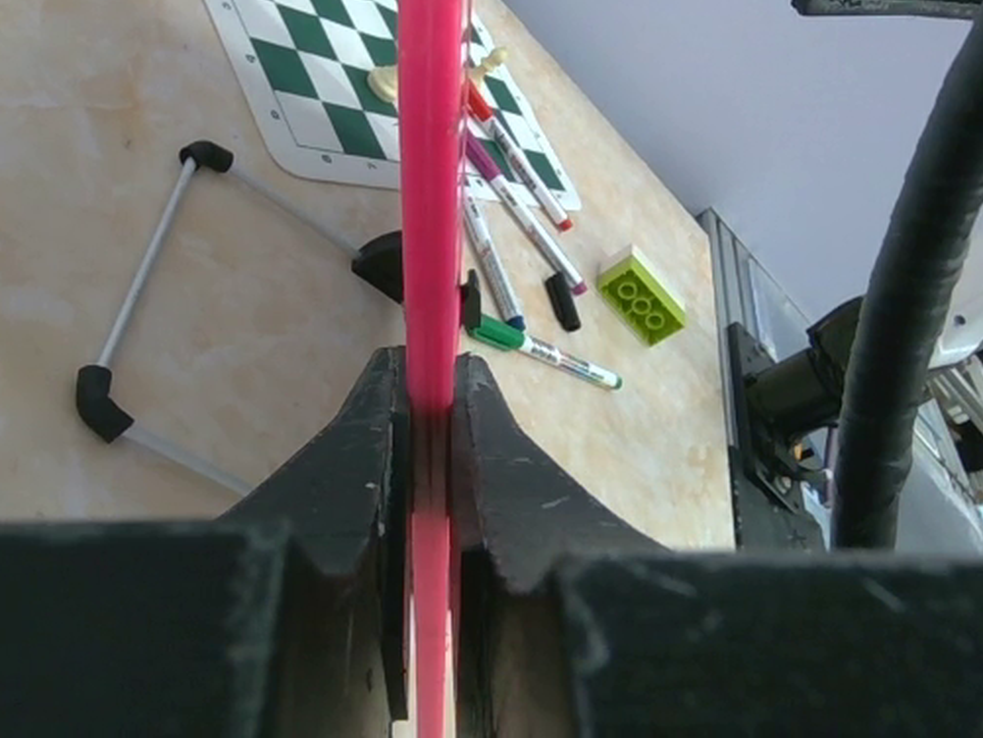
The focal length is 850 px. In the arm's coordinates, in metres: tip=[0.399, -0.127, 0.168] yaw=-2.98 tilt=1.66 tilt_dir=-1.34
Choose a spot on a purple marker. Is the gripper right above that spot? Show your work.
Purple marker: at (550, 248)
Where the gripper would land: (65, 649)
Offset right in the picture ≈ 0.242 m
Offset up in the picture ≈ 0.336 m
Picture right, in the arm's axes = (cos(yaw), sin(yaw)) = (cos(-2.98), sin(-2.98)) = (-0.987, -0.161)
Picture up, in the arm's axes = (-sin(yaw), cos(yaw)) = (0.161, -0.987)
Move = offset right * picture right + offset up * picture up = 0.242 * (-0.987, -0.161) + 0.336 * (0.161, -0.987) = (-0.185, -0.371) m
Target = tip + move = (0.399, -0.127) + (-0.185, -0.371) = (0.214, -0.498) m
Distance to move = sqrt((-0.185)^2 + (-0.371)^2) = 0.415 m
Lined up (within 0.02 m)? 0.415 >= 0.02, so no
